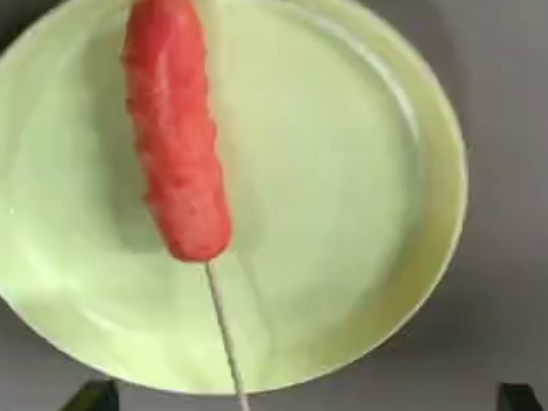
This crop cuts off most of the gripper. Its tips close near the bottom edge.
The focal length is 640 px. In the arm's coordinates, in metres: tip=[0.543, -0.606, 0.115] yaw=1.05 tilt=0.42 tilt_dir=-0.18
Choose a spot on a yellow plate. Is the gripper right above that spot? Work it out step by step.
Yellow plate: at (325, 179)
Where the gripper would land: (286, 170)
Gap right in the image ~ 0.016 m
Gap up in the image ~ -0.005 m
Image right, in the arm's axes = (cos(yaw), sin(yaw)) = (cos(1.05), sin(1.05)) = (0.498, 0.867)
Image up, in the arm's axes = (-sin(yaw), cos(yaw)) = (-0.867, 0.498)
Move = gap right * image right + gap up * image up = 0.016 * (0.498, 0.867) + (-0.005) * (-0.867, 0.498) = (0.012, 0.011) m
Goal = tip + move = (0.543, -0.606) + (0.012, 0.011) = (0.555, -0.595) m
Length of the move = sqrt(0.012**2 + 0.011**2) = 0.016 m
Lined up (within 0.02 m)? 0.016 < 0.02, so yes
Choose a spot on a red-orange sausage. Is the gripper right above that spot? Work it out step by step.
Red-orange sausage: at (177, 122)
Where the gripper would land: (286, 170)
Gap right in the image ~ -0.035 m
Gap up in the image ~ 0.035 m
Image right, in the arm's axes = (cos(yaw), sin(yaw)) = (cos(1.05), sin(1.05)) = (0.498, 0.867)
Image up, in the arm's axes = (-sin(yaw), cos(yaw)) = (-0.867, 0.498)
Move = gap right * image right + gap up * image up = -0.035 * (0.498, 0.867) + 0.035 * (-0.867, 0.498) = (-0.048, -0.013) m
Goal = tip + move = (0.543, -0.606) + (-0.048, -0.013) = (0.495, -0.619) m
Length of the move = sqrt((-0.048)**2 + (-0.013)**2) = 0.050 m
Lined up (within 0.02 m)? 0.050 >= 0.02, so no
